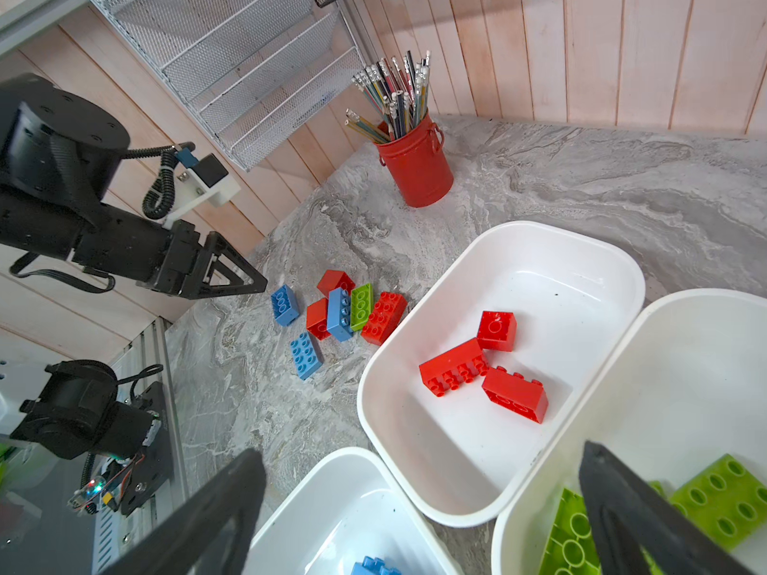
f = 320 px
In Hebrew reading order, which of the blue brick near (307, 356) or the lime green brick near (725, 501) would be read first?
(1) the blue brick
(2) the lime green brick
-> 2
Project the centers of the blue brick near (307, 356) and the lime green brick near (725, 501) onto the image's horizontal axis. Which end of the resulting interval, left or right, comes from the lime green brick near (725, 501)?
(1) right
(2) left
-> 1
